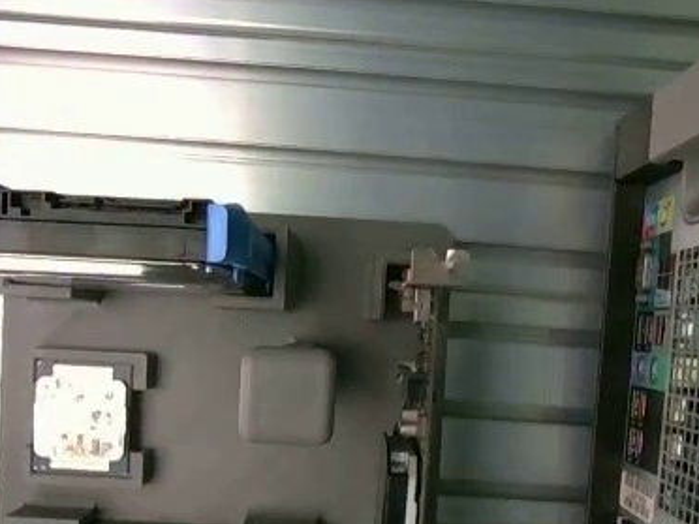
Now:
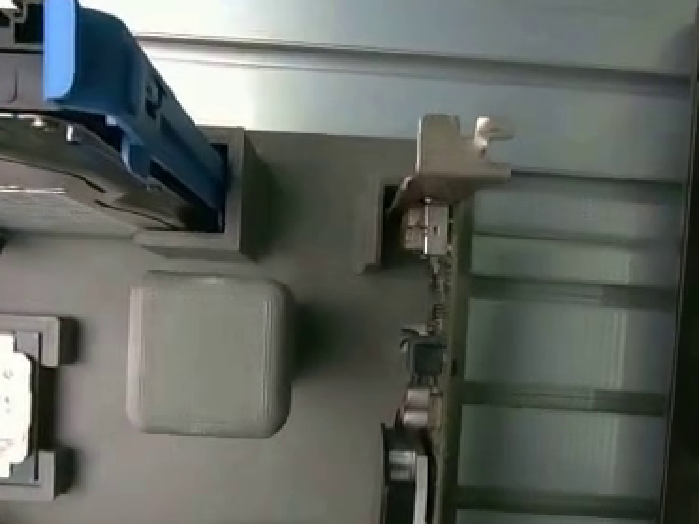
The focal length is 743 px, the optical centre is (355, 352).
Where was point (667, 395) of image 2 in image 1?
[593, 411]
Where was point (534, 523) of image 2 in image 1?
[497, 505]
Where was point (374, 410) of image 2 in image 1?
[378, 421]
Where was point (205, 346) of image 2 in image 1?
[287, 392]
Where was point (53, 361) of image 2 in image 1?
[142, 386]
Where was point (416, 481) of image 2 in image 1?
[408, 474]
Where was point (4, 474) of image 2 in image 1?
[105, 468]
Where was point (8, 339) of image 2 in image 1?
[108, 369]
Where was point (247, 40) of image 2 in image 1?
[283, 145]
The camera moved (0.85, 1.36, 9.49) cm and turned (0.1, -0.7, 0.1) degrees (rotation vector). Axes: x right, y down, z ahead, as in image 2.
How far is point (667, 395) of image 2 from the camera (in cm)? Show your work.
Match in image 1: (593, 411)
Lens distortion: small
With the camera's turn undone = (593, 411) rotated by (-0.1, 0.7, -0.1) degrees = (603, 412)
Shift in x = 603 − 667 = -64 px
Pixels from centre = 603 − 355 = 248 px
Depth = (focal length × move right − pixels from centre × move ahead) / shift = (743 × 0.85 − 248 × 9.49) / (-64) = (631.55 − 2353.52) / (-64) = -1721.97 / (-64) = 26.9 cm
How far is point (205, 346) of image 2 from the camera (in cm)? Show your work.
Match in image 1: (287, 392)
Lens distortion: small
With the camera's turn undone = (287, 392) rotated by (-0.1, 0.7, -0.1) degrees = (296, 393)
Shift in x = 296 − 205 = 91 px
Pixels from centre = 296 − 355 = -59 px
Depth = (focal length × move right − pixels from centre × move ahead) / shift = (743 × 0.85 − (-59) × 9.49) / 91 = (631.55 − (-559.91)) / 91 = 1191.46 / 91 = 13.1 cm
